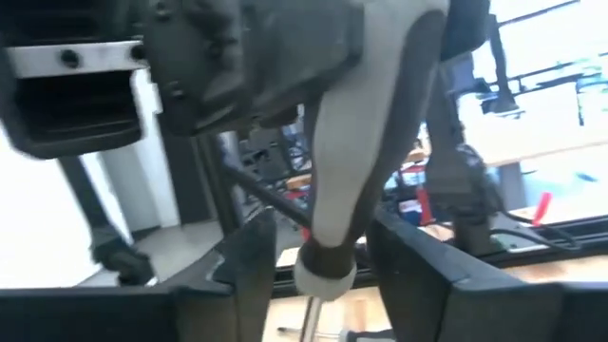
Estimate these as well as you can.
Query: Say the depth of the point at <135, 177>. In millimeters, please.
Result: 3986 mm
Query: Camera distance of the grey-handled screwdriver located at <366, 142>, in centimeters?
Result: 6.8 cm
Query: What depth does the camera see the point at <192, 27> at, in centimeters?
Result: 9.3 cm
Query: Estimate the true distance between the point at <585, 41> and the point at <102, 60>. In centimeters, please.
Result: 441.4 cm
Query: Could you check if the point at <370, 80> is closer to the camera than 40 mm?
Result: Nope
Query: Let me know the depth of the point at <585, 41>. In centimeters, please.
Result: 312.7 cm
